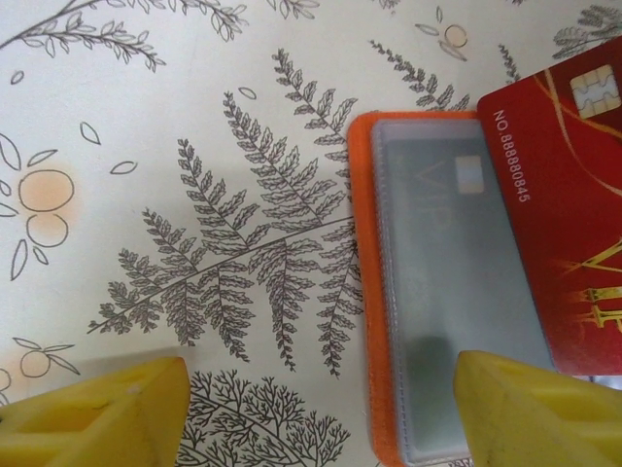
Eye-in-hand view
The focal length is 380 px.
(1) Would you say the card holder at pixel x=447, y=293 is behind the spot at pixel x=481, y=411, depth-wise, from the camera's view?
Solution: Yes
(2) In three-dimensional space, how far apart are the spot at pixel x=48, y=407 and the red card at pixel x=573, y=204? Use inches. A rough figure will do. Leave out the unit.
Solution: 5
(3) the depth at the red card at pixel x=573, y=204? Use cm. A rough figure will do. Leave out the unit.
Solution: 10
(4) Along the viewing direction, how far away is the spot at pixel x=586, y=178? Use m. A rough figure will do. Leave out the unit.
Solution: 0.09
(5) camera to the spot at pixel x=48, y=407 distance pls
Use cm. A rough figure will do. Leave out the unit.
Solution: 7
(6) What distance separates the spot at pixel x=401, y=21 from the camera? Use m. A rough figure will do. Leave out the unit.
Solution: 0.12
